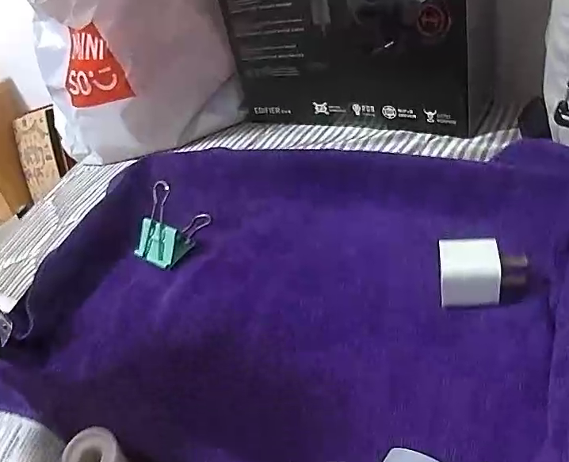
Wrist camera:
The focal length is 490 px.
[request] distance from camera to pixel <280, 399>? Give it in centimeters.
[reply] Looks like 21.4cm.
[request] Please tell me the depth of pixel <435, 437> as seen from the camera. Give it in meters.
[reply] Somewhere near 0.176m.
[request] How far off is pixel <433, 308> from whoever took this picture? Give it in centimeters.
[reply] Roughly 23.0cm.
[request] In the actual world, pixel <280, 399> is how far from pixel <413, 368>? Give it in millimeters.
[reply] Around 63mm, point to point.
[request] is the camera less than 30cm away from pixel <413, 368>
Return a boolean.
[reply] True
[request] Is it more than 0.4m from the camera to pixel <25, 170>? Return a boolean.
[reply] True
